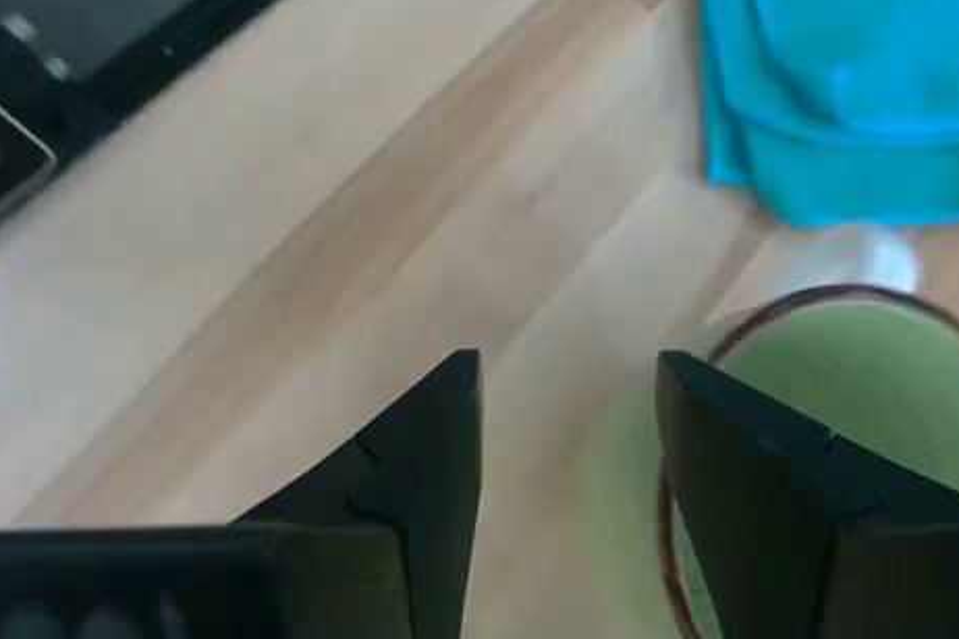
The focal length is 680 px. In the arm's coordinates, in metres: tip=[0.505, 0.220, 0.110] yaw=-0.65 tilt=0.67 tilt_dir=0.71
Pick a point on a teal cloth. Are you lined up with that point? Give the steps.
Teal cloth: pixel (891, 92)
Spot straight below the gripper: (498, 425)
Gap right in the image ≈ 0.149 m
Gap up in the image ≈ 0.126 m
Image right, in the arm's axes = (cos(yaw), sin(yaw)) = (cos(-0.65), sin(-0.65)) = (0.796, -0.605)
Image up, in the arm's axes = (-sin(yaw), cos(yaw)) = (0.605, 0.796)
Move = gap right * image right + gap up * image up = 0.149 * (0.796, -0.605) + 0.126 * (0.605, 0.796) = (0.195, 0.010) m
Target = tip + move = (0.505, 0.220) + (0.195, 0.010) = (0.700, 0.230) m
Length of the move = sqrt(0.195^2 + 0.010^2) = 0.195 m
Lined up (within 0.02 m)? 0.195 >= 0.02, so no
